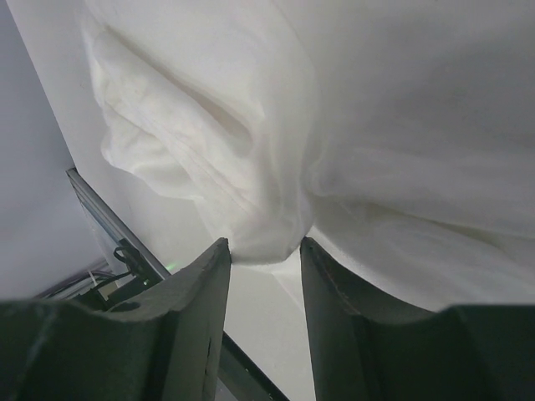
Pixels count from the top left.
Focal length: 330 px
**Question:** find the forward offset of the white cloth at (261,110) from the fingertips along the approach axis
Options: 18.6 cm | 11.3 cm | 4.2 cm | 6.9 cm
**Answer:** 4.2 cm

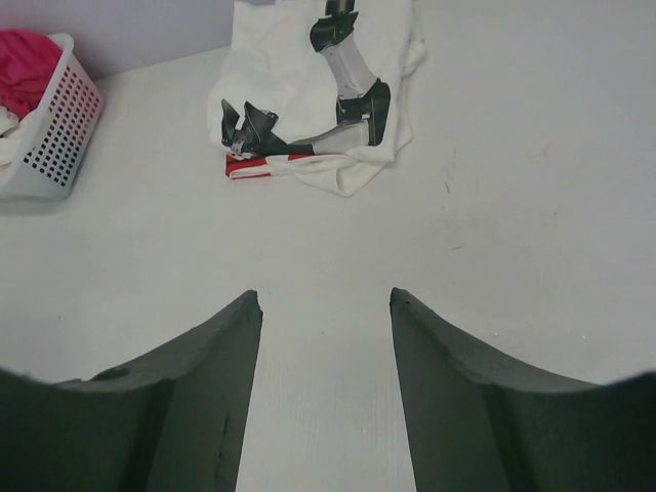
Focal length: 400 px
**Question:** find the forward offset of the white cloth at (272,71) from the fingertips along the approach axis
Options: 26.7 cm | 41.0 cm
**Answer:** 41.0 cm

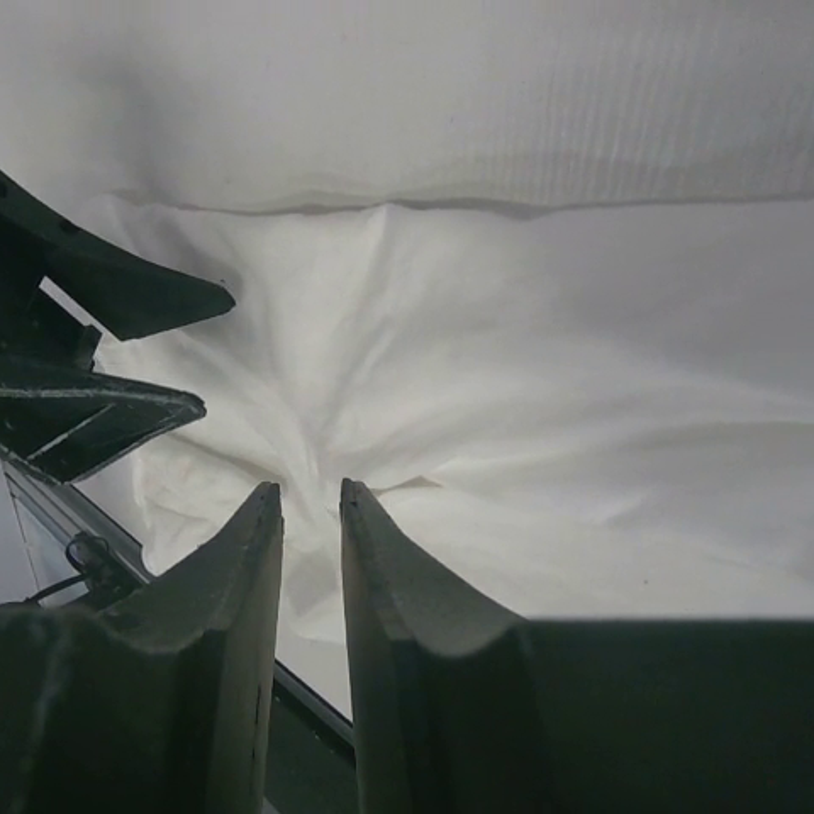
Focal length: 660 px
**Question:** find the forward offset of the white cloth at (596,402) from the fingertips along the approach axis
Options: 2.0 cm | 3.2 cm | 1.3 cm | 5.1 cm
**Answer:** 5.1 cm

